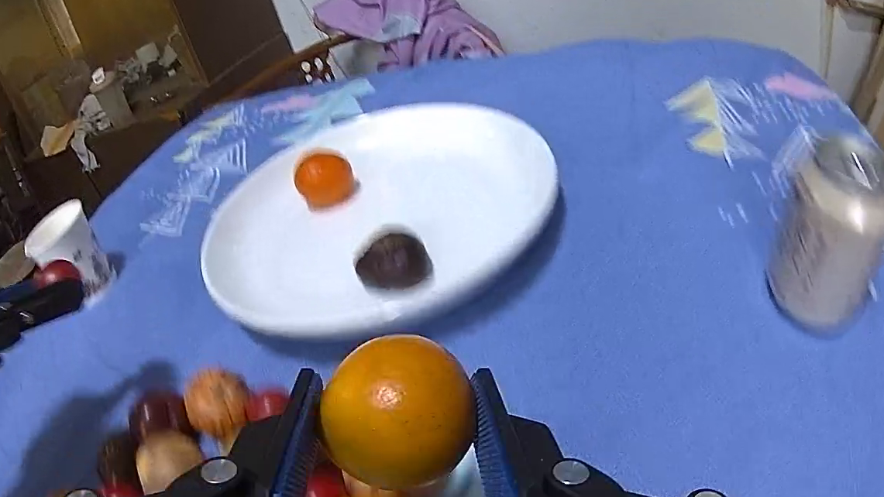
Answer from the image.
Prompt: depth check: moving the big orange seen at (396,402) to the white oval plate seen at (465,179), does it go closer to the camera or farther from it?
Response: farther

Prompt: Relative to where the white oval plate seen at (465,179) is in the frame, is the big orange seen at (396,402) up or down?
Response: down

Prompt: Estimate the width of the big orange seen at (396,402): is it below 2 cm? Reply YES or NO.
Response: NO

